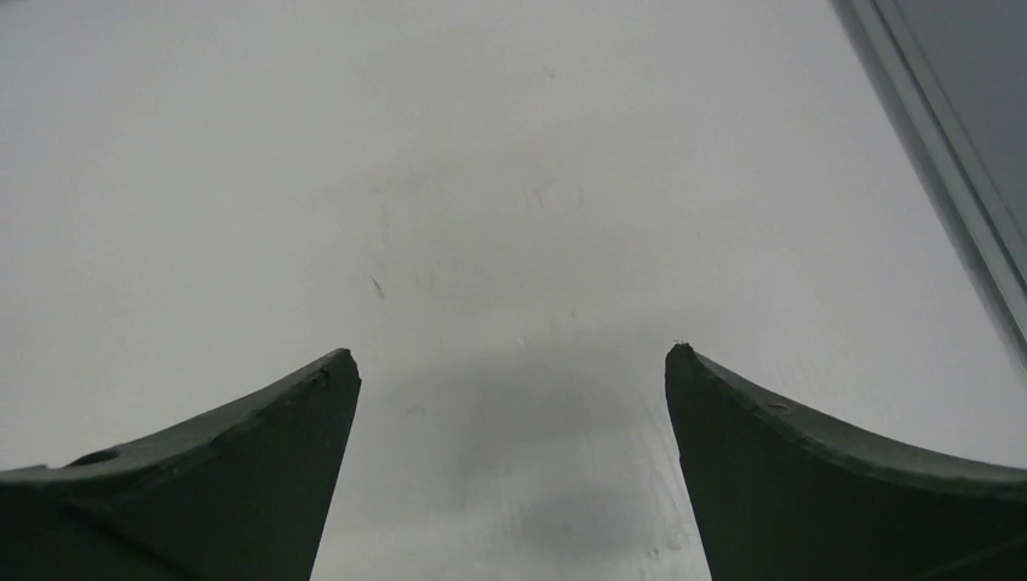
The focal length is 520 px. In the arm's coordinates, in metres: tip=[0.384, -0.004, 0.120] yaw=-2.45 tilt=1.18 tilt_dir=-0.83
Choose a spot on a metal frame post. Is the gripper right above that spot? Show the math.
Metal frame post: pixel (934, 132)
Going straight down, the gripper lands at: (536, 396)
Offset right in the image ≈ 0.212 m
Offset up in the image ≈ 0.136 m
Image right, in the arm's axes = (cos(yaw), sin(yaw)) = (cos(-2.45), sin(-2.45)) = (-0.770, -0.638)
Image up, in the arm's axes = (-sin(yaw), cos(yaw)) = (0.638, -0.770)
Move = offset right × image right + offset up × image up = 0.212 × (-0.770, -0.638) + 0.136 × (0.638, -0.770) = (-0.076, -0.240) m
Target = tip + move = (0.384, -0.004) + (-0.076, -0.240) = (0.308, -0.244) m
Distance to move = √((-0.076)² + (-0.240)²) = 0.252 m
Lined up (within 0.02 m)? 0.252 ≥ 0.02, so no
